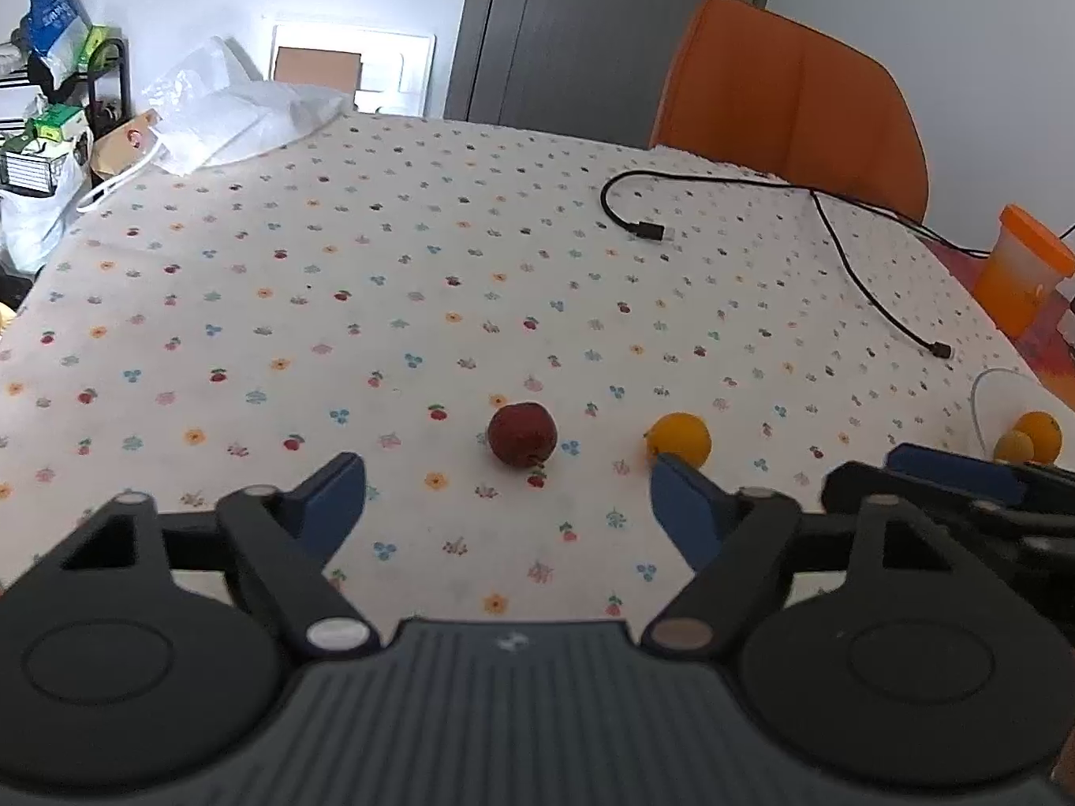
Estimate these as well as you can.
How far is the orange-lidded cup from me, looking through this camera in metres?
About 0.409 metres.
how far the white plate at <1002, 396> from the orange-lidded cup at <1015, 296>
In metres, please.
About 0.232 metres.
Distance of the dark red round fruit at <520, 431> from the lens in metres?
About 0.201 metres.
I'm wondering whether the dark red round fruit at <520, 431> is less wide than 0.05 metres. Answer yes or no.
Yes.
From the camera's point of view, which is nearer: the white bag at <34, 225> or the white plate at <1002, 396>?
The white plate.
